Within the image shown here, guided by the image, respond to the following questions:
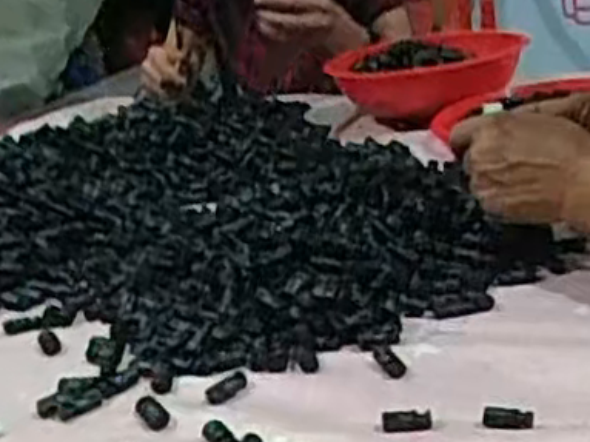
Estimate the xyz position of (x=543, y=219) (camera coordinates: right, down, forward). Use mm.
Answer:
(171, -1, 684)

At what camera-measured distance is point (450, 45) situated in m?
1.160

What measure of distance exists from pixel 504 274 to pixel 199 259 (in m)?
0.224

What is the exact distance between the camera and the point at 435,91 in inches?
42.50

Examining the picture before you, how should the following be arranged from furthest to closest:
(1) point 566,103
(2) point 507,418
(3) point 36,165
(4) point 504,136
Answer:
(3) point 36,165 → (1) point 566,103 → (4) point 504,136 → (2) point 507,418

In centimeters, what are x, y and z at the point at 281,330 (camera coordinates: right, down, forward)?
(-0.9, 7.2, 66.7)

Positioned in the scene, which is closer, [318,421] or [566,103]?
[318,421]

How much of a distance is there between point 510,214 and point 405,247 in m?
0.080

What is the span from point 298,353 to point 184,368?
0.073 m

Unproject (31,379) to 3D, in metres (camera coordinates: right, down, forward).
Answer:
(-0.173, 0.105, 0.695)

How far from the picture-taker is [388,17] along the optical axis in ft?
4.137

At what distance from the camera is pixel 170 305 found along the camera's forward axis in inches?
28.57

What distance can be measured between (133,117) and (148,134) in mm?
38

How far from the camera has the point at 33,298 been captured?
2.699ft

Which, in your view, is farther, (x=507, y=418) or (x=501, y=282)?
(x=501, y=282)

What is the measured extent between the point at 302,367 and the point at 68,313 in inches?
9.03

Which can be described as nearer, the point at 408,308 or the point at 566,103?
the point at 408,308

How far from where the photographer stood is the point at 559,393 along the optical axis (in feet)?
1.783

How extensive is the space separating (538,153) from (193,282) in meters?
0.261

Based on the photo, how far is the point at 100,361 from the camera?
0.700 m

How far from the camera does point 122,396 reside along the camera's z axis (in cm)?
64.7

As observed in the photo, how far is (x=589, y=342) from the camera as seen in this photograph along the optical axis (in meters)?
0.593

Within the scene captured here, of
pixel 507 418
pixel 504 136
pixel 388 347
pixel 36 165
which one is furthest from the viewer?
pixel 36 165
